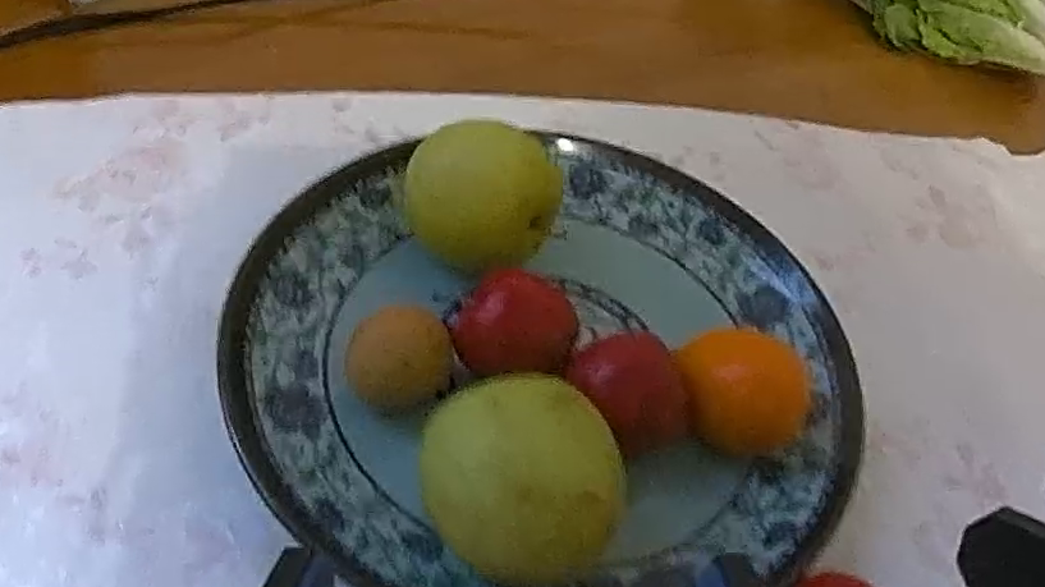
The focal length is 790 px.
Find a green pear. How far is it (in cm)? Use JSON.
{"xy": [525, 475], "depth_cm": 14.9}
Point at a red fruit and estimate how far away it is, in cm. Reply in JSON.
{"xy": [631, 376], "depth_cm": 18.6}
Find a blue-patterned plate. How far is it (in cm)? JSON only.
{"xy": [645, 250], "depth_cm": 25.1}
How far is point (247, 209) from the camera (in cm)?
24.8
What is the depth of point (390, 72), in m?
0.326
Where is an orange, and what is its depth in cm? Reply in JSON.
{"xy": [751, 388], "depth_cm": 18.9}
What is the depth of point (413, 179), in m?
0.215
